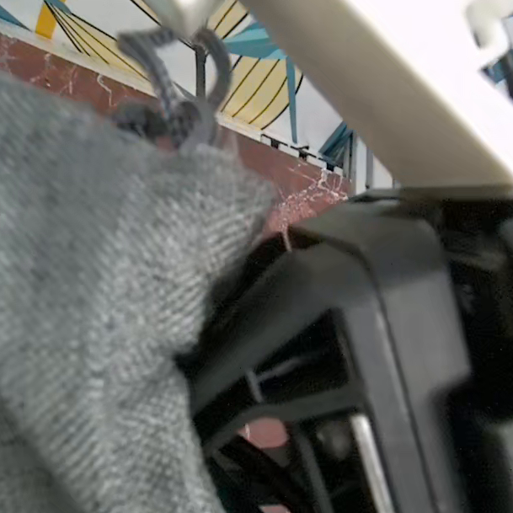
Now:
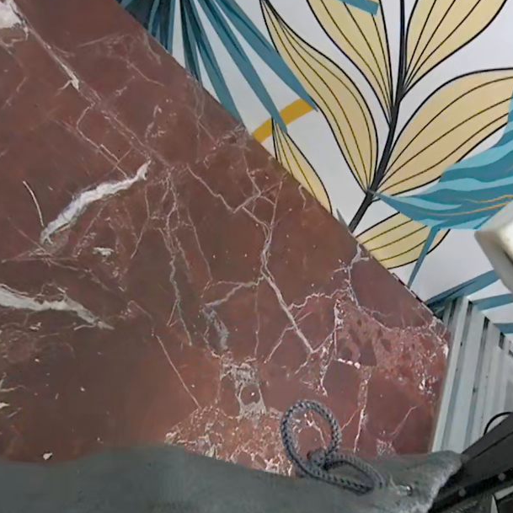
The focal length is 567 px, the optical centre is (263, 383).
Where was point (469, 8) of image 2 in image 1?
out of view
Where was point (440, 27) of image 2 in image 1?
out of view
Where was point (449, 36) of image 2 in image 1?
out of view
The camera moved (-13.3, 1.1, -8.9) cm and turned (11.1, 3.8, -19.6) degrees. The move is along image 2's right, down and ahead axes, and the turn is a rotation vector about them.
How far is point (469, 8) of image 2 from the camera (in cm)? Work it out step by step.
Match in image 1: out of view, so can't triangulate
Depth: about 48.3 cm
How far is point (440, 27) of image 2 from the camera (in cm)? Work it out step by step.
Match in image 1: out of view, so can't triangulate
Depth: about 50.0 cm
